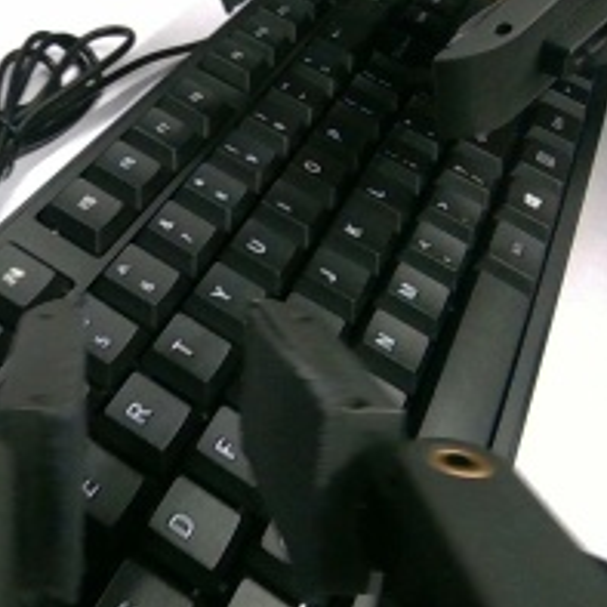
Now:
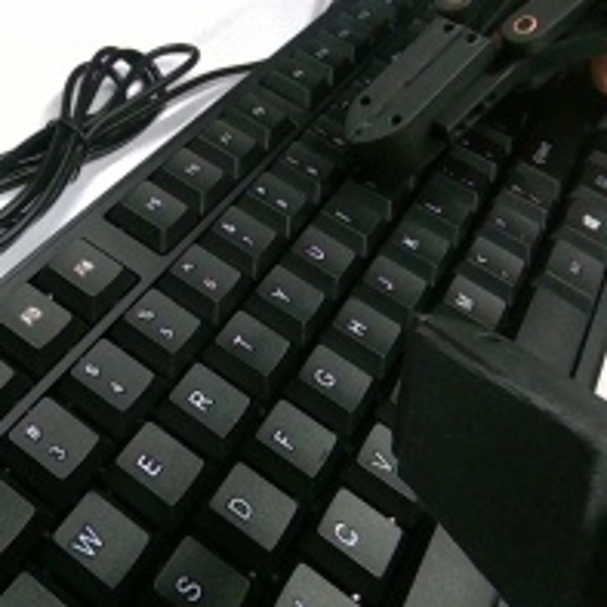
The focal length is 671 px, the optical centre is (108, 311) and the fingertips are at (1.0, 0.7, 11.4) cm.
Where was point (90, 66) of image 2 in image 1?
[21, 53]
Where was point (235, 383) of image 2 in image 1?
[176, 391]
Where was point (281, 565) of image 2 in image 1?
[225, 579]
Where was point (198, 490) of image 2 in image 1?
[137, 508]
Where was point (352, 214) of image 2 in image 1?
[294, 203]
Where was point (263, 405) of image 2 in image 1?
[204, 412]
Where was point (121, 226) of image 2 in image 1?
[54, 227]
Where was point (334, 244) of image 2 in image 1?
[275, 237]
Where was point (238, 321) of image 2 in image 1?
[177, 325]
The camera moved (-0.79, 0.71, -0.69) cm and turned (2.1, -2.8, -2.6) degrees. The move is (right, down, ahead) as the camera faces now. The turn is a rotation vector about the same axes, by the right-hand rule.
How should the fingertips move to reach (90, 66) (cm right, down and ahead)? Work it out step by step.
Match in image 1: (21, 53)
Lens distortion: small
Without the rotation = (21, 53) rotated by (-2.1, 2.8, 2.6) degrees = (66, 79)
Shift in x = 66 − 90 = -24 px
Pixels from centre = 66 − 108 = -42 px
Depth = (focal length × move right − pixels from centre × move ahead) ÷ shift = (671 × (-0.79) − (-42) × (-0.69)) ÷ (-24) = (-530.09 − 28.98) ÷ (-24) = -559.07 ÷ (-24) = 23.3 cm
Right of the camera = (x − centre x) × depth ÷ focal length = (90 − 108) × 23.3 ÷ 671 = -0.6 cm
Down from the camera = (y − centre y) × depth ÷ focal length = (66 − 311) × 23.3 ÷ 671 = -8.5 cm
From the fingertips = (right, down, depth) − fingertips = (-0.6, -8.5, 23.3) − (1.0, 0.7, 11.4) = (-1.6, -9.2, 11.9) cm
If I closed now, would that point be between the fingertips? no
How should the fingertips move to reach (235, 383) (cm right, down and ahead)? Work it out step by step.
Match in image 1: (176, 391)
Lens distortion: small
Without the rotation = (176, 391) rotated by (-2.1, 2.8, 2.6) degrees = (205, 420)
Shift in y = 420 − 383 = 37 px
Pixels from centre = 420 − 311 = 109 px
Depth = (focal length × move down − pixels from centre × move ahead) ÷ shift = (671 × 0.71 − 109 × (-0.69)) ÷ 37 = (476.41 − (-75.21)) ÷ 37 = 551.62 ÷ 37 = 14.9 cm
Right of the camera = (x − centre x) × depth ÷ focal length = (235 − 108) × 14.9 ÷ 671 = 2.8 cm
Down from the camera = (y − centre y) × depth ÷ focal length = (383 − 311) × 14.9 ÷ 671 = 1.6 cm
From the fingertips = (right, down, depth) − fingertips = (2.8, 1.6, 14.9) − (1.0, 0.7, 11.4) = (1.8, 0.9, 3.5) cm
If I closed now, would that point be between the fingertips? no
